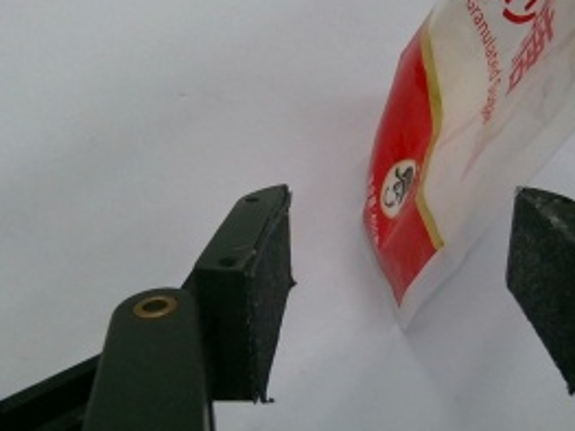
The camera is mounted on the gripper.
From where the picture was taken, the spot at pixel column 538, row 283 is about 8.8 cm away.
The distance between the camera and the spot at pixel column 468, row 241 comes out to 10.7 cm.
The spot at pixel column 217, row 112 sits 22.8 cm from the camera.
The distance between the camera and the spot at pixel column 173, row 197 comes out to 20.5 cm.
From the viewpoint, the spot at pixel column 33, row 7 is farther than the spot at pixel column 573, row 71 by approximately 16.5 cm.
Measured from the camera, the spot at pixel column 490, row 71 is 13.5 cm away.
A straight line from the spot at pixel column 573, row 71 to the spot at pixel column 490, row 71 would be 5.2 cm long.
